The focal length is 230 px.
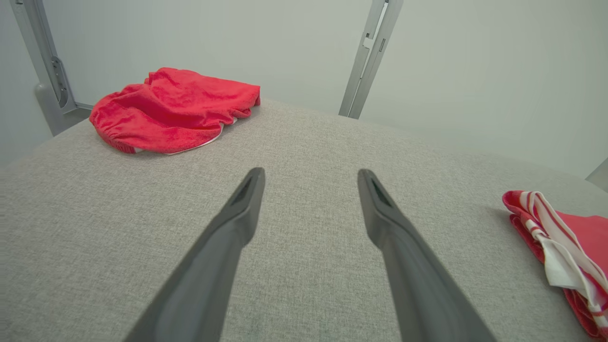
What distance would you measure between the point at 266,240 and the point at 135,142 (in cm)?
17.7

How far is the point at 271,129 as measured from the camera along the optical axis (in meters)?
0.35

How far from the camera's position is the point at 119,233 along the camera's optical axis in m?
0.19

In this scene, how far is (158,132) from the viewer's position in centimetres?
25.9

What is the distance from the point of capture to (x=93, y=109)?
27.1 cm

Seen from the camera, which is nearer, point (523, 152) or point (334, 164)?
point (334, 164)

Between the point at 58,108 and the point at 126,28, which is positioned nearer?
the point at 58,108

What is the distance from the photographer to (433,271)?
0.06m

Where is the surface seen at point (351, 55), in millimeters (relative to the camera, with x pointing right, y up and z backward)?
(144, 323, -688)

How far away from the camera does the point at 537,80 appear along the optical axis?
2.221 ft

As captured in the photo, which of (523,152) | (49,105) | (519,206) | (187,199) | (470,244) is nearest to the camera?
(187,199)

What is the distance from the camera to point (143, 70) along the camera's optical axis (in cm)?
76.1

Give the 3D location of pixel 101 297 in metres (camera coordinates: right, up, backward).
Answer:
(-0.139, -0.092, -0.152)

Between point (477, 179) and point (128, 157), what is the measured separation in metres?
0.48

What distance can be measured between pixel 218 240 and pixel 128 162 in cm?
24.3

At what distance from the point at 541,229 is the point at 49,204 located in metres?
0.49

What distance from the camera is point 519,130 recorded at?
0.77 meters

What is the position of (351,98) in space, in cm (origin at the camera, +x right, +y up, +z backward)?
(15.9, 21.4, -76.2)

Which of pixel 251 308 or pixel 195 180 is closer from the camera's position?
pixel 251 308

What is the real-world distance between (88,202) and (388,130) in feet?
1.50

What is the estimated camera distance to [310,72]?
725 millimetres

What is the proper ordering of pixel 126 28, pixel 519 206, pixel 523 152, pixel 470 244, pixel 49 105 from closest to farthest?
pixel 470 244
pixel 519 206
pixel 49 105
pixel 126 28
pixel 523 152
